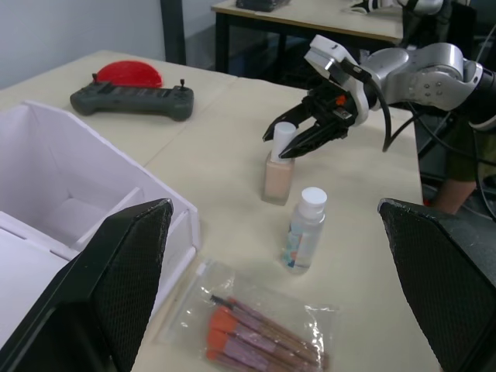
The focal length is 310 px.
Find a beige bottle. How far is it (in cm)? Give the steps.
Pixel: (280, 168)
Opposite edges: (266, 161), (294, 165)
Size in pixels = √((294 - 266)² + (165 - 161)²) = 28 px
Real size ≈ 3.4 cm
Depth = focal length × real size / size in pixels = 310 × 3.4 / 28 = 37.6 cm
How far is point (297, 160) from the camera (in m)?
0.474
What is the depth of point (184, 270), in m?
0.310
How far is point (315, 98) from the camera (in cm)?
36.9
